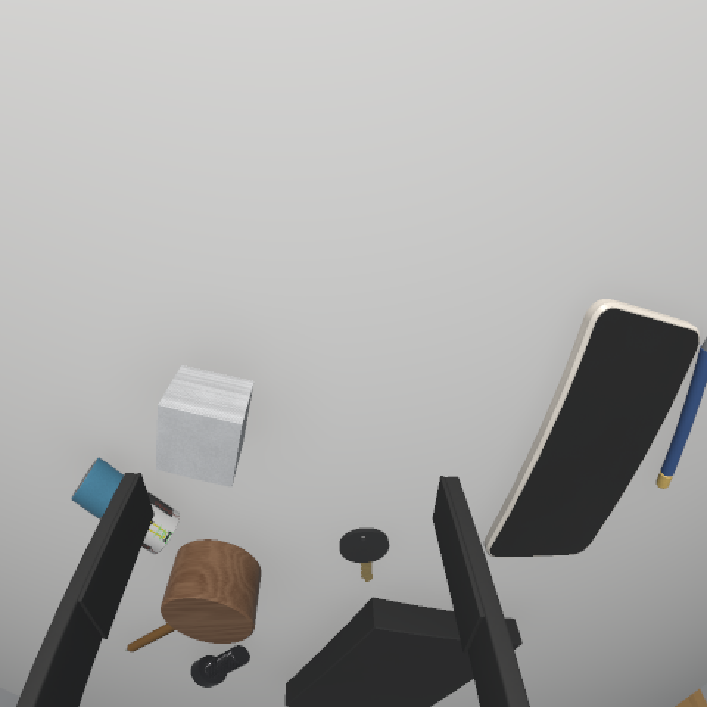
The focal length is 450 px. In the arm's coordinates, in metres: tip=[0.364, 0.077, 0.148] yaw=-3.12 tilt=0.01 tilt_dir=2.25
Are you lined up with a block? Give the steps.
Block: pixel (202, 424)
Spot straight below the gripper: (303, 351)
Error right in the picture: about -0.035 m
Error up in the picture: about -0.014 m
Picture right, in the arm's axes = (cos(yaw), sin(yaw)) = (cos(-3.12), sin(-3.12)) = (-1.000, -0.022)
Picture up, in the arm's axes = (-sin(yaw), cos(yaw)) = (0.022, -1.000)
Move = error right * picture right + error up * picture up = -0.035 * (-1.000, -0.022) + (-0.014) * (0.022, -1.000) = (0.035, 0.015) m
New position = tip + move = (0.364, 0.077) + (0.035, 0.015) = (0.399, 0.092) m
Length of the move = sqrt(0.035^2 + 0.015^2) = 0.038 m
Lined up (within 0.02 m)? 0.038 >= 0.02, so no
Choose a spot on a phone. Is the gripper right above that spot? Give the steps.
Phone: pixel (594, 429)
Spot straight below the gripper: (303, 351)
Error right in the picture: about 0.135 m
Error up in the picture: about -0.037 m
Picture right, in the arm's axes = (cos(yaw), sin(yaw)) = (cos(-3.12), sin(-3.12)) = (-1.000, -0.022)
Picture up, in the arm's axes = (-sin(yaw), cos(yaw)) = (0.022, -1.000)
Move = error right * picture right + error up * picture up = 0.135 * (-1.000, -0.022) + (-0.037) * (0.022, -1.000) = (-0.136, 0.034) m
New position = tip + move = (0.364, 0.077) + (-0.136, 0.034) = (0.228, 0.111) m
Length of the move = sqrt((-0.136)^2 + 0.034^2) = 0.140 m
Lined up (within 0.02 m)? 0.140 >= 0.02, so no
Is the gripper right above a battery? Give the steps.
Battery: pixel (102, 492)
Spot straight below the gripper: (303, 351)
Error right in the picture: about -0.095 m
Error up in the picture: about -0.061 m
Picture right, in the arm's axes = (cos(yaw), sin(yaw)) = (cos(-3.12), sin(-3.12)) = (-1.000, -0.022)
Picture up, in the arm's axes = (-sin(yaw), cos(yaw)) = (0.022, -1.000)
Move = error right * picture right + error up * picture up = -0.095 * (-1.000, -0.022) + (-0.061) * (0.022, -1.000) = (0.094, 0.063) m
New position = tip + move = (0.364, 0.077) + (0.094, 0.063) = (0.458, 0.140) m
Length of the move = sqrt(0.094^2 + 0.063^2) = 0.113 m
Lined up (within 0.02 m)? 0.113 >= 0.02, so no
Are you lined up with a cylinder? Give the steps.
Cylinder: pixel (212, 592)
Spot straight below the gripper: (303, 351)
Error right in the picture: about -0.047 m
Error up in the picture: about -0.112 m
Picture right, in the arm's axes = (cos(yaw), sin(yaw)) = (cos(-3.12), sin(-3.12)) = (-1.000, -0.022)
Picture up, in the arm's axes = (-sin(yaw), cos(yaw)) = (0.022, -1.000)
Move = error right * picture right + error up * picture up = -0.047 * (-1.000, -0.022) + (-0.112) * (0.022, -1.000) = (0.045, 0.113) m
New position = tip + move = (0.364, 0.077) + (0.045, 0.113) = (0.409, 0.190) m
Length of the move = sqrt(0.045^2 + 0.113^2) = 0.122 m
Lined up (within 0.02 m)? 0.122 >= 0.02, so no
